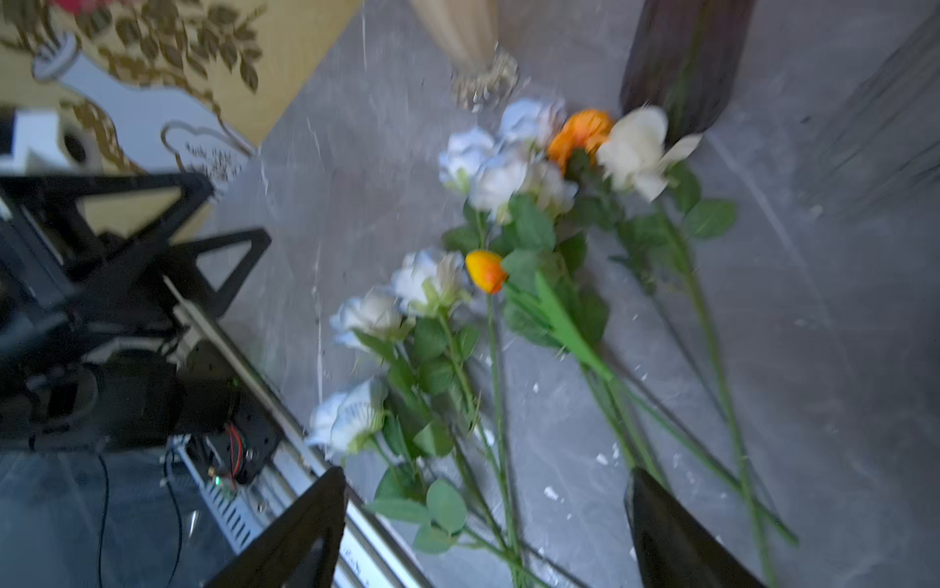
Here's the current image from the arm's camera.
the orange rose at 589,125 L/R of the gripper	right
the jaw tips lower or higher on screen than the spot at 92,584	higher
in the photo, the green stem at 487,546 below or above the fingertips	below
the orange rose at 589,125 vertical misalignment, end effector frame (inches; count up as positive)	+3
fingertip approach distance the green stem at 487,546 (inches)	4
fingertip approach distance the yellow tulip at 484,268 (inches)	10
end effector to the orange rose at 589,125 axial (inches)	12
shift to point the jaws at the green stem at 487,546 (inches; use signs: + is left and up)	(+0, -9)
